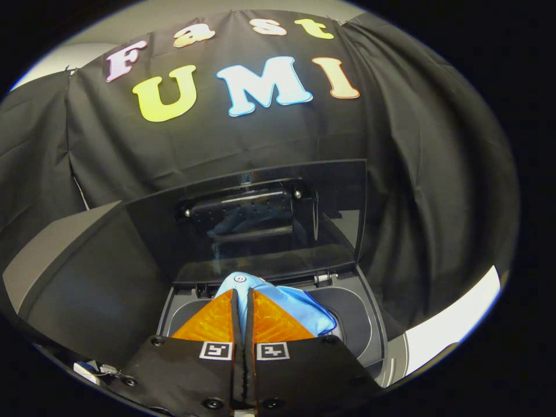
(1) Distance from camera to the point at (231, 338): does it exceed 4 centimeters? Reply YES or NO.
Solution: YES
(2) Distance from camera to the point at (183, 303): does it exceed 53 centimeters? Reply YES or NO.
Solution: NO
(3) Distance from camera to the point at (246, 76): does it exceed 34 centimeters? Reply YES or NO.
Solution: YES
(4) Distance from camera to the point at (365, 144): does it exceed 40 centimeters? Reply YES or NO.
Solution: YES
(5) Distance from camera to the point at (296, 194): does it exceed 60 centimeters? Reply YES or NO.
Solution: NO
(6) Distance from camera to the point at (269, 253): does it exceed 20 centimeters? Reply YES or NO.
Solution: YES
